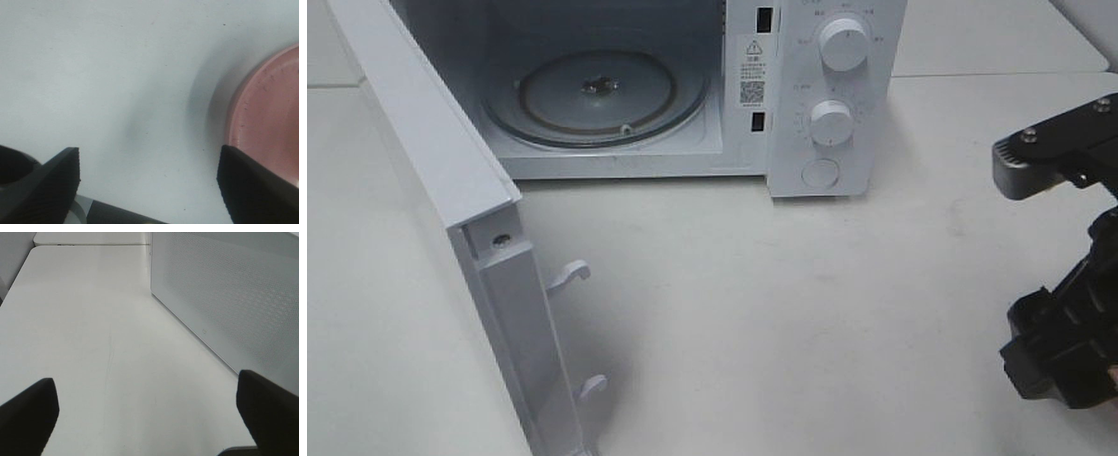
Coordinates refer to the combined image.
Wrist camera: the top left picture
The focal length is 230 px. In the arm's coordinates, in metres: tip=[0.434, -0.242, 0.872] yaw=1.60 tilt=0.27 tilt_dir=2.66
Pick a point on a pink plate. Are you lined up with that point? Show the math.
Pink plate: pixel (266, 126)
Going straight down, the gripper lands at: (131, 118)
Error right in the picture ≈ 0.142 m
Error up in the picture ≈ -0.009 m
Picture right, in the arm's axes = (cos(yaw), sin(yaw)) = (cos(1.60), sin(1.60)) = (-0.029, 1.000)
Picture up, in the arm's axes = (-sin(yaw), cos(yaw)) = (-1.000, -0.029)
Move = error right · picture right + error up · picture up = 0.142 · (-0.029, 1.000) + (-0.009) · (-1.000, -0.029) = (0.005, 0.142) m
New position = tip + move = (0.434, -0.242) + (0.005, 0.142) = (0.439, -0.100) m
Length of the move = √(0.005² + 0.142²) = 0.142 m
Lined up (within 0.02 m)? 0.142 ≥ 0.02, so no
